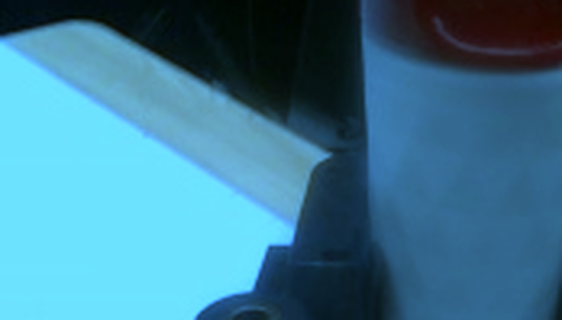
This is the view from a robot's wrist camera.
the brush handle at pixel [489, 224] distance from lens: 7.4 cm
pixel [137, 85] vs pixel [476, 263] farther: pixel [137, 85]
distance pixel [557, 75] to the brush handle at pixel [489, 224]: 1.8 cm
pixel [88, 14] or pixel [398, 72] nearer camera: pixel [398, 72]
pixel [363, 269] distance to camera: 7.9 cm
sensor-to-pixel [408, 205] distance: 7.7 cm
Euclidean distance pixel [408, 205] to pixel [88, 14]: 141.5 cm
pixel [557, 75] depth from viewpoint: 6.5 cm
